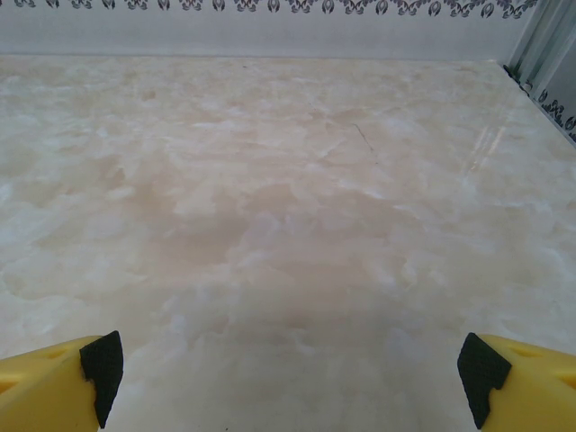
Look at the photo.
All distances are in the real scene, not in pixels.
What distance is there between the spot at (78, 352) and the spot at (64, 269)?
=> approx. 14.7 cm
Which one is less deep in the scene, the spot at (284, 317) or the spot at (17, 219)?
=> the spot at (284, 317)
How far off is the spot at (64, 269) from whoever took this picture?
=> approx. 20.1 cm
